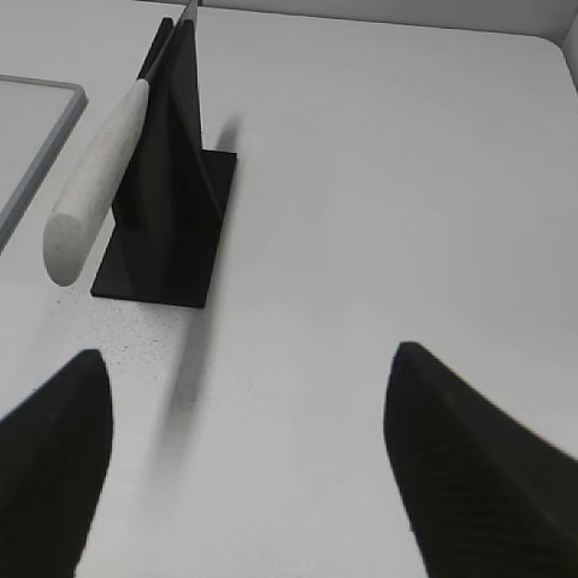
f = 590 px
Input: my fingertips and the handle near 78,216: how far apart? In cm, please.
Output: 15.5 centimetres
